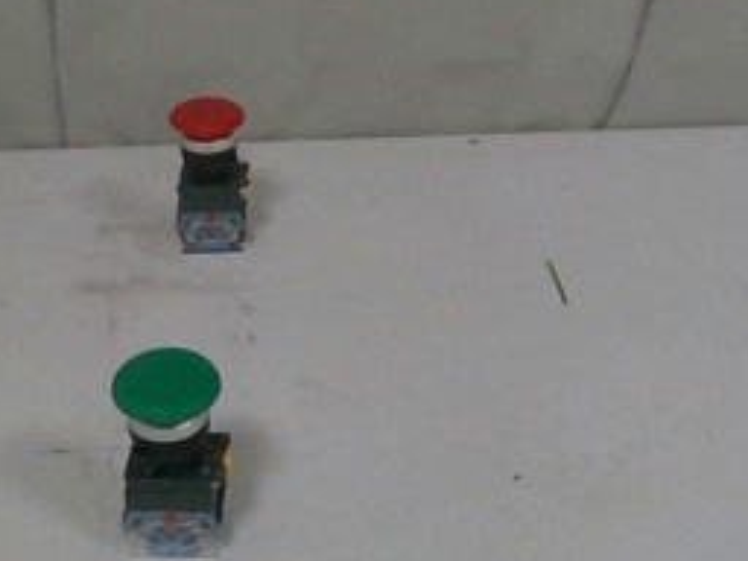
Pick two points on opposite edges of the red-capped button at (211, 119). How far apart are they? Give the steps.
True size ≈ 3.6 cm
Edges: (170, 119), (243, 119)
Size in pixels = 243 − 170 = 73 px
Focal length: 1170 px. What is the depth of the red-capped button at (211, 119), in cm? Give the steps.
Distance = focal length × true size / size in pixels = 1170 × 3.6 / 73 = 57.7 cm
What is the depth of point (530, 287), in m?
0.58
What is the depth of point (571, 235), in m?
0.62
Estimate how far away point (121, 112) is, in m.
0.70
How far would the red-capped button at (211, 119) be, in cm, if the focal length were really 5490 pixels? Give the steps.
Distance = focal length × true size / size in pixels = 5490 × 3.6 / 73 = 270.7 cm
